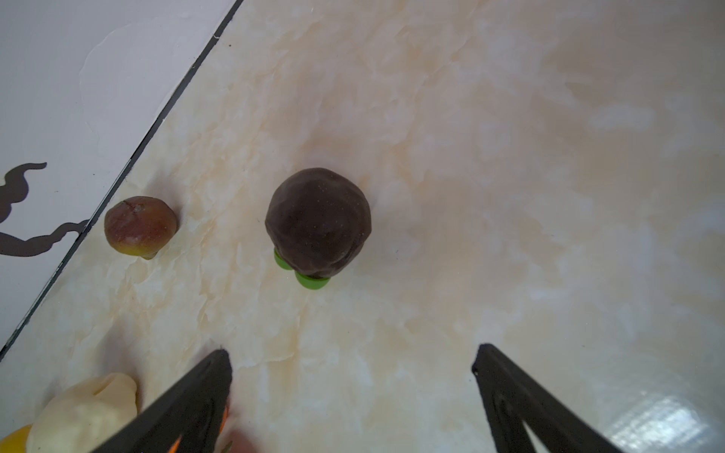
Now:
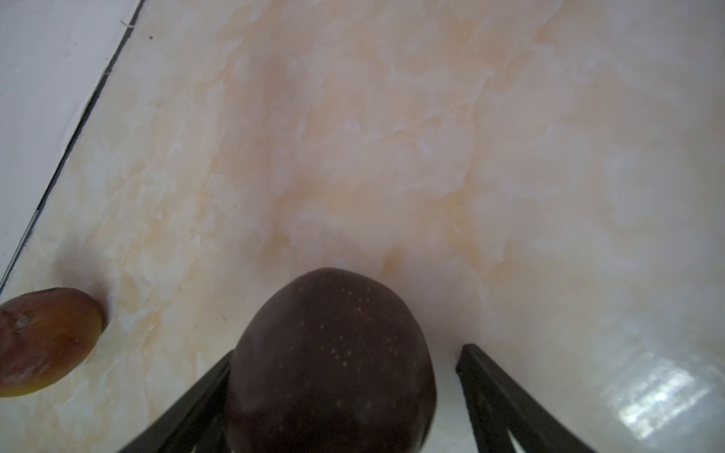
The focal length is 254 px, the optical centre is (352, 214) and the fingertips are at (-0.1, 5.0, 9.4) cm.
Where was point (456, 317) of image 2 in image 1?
[395, 213]
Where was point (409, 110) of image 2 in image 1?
[381, 95]
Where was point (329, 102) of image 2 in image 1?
[336, 90]
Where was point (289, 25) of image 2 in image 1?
[318, 43]
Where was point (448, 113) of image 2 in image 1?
[402, 98]
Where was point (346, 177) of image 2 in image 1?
[342, 134]
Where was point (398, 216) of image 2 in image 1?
[369, 156]
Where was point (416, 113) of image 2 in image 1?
[385, 97]
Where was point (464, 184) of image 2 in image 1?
[406, 138]
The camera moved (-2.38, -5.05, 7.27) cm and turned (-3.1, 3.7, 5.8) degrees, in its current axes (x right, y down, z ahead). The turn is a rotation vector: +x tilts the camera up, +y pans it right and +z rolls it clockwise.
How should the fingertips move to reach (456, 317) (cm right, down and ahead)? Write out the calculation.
In image 1: (395, 213)
Lens distortion: small
With the camera's turn undone = (395, 213) rotated by (3.1, -3.7, -5.8) degrees = (377, 196)
Shift in y = 196 − 317 = -121 px
Pixels from centre = 196 − 214 = -18 px
Depth = (focal length × move down − pixels from centre × move ahead) ÷ shift = (254 × (-5.05) − (-18) × 7.27) ÷ (-121) = (-1282.7 − (-130.86)) ÷ (-121) = -1151.84 ÷ (-121) = 9.5 cm
Right of the camera ≈ 3.9 cm
Down from the camera ≈ 3.6 cm
From the fingertips = (right, down, depth) − fingertips = (3.9, 3.6, 9.5) − (-0.1, 5.0, 9.4) = (4.0, -1.4, 0.1) cm
Between the fingers? maybe
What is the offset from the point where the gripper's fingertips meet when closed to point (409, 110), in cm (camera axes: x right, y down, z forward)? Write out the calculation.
In image 1: (381, 95)
Lens distortion: small
With the camera's turn undone = (381, 95) rotated by (3.1, -3.7, -5.8) degrees = (352, 77)
Shift in x = 352 − 409 = -57 px
Pixels from centre = 352 − 352 = 0 px
Depth = (focal length × move right − pixels from centre × move ahead) ÷ shift = (254 × (-2.38) − 0 × 7.27) ÷ (-57) = (-604.52 − 0) ÷ (-57) = -604.52 ÷ (-57) = 10.6 cm
Right of the camera ≈ 2.4 cm
Down from the camera ≈ -4.1 cm
From the fingertips = (right, down, depth) − fingertips = (2.4, -4.1, 10.6) − (-0.1, 5.0, 9.4) = (2.5, -9.1, 1.2) cm
Between the fingers? no
